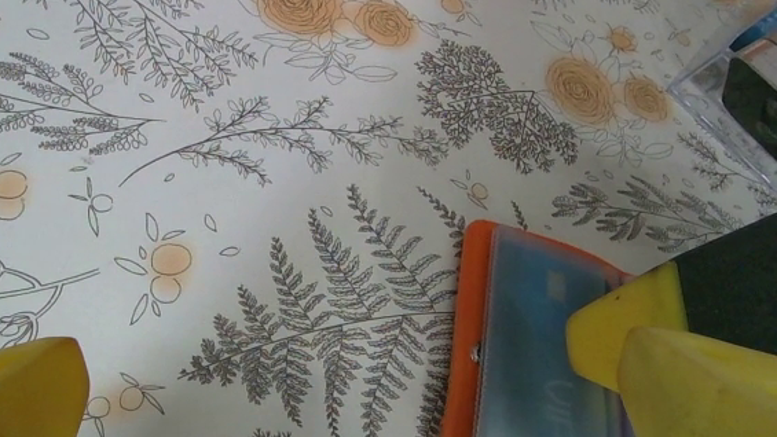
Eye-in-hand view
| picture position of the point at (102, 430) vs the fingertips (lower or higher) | lower |
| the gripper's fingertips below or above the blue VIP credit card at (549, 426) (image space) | above |
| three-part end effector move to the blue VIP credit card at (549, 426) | right by 67 millimetres, down by 83 millimetres, forward by 51 millimetres |
